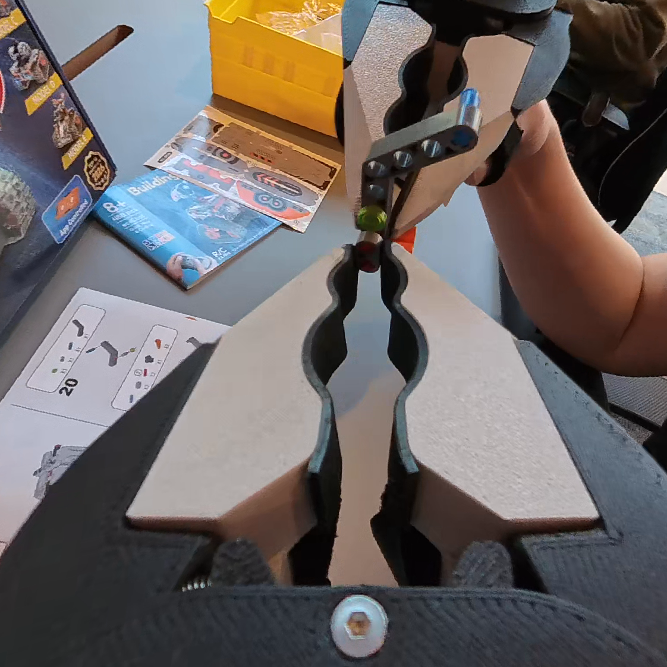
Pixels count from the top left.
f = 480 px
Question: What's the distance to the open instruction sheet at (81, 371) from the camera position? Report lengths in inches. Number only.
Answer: 13.5

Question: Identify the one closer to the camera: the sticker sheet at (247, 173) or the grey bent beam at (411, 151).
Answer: grey bent beam

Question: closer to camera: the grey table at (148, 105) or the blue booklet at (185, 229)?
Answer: blue booklet

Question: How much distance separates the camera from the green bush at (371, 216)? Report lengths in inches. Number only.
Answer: 5.2

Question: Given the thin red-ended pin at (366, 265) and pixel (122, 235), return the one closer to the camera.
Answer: thin red-ended pin at (366, 265)

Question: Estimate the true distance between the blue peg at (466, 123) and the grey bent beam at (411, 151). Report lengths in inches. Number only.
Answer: 0.6

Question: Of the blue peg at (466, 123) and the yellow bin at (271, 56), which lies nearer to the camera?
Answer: blue peg

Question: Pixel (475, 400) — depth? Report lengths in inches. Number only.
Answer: 3.2

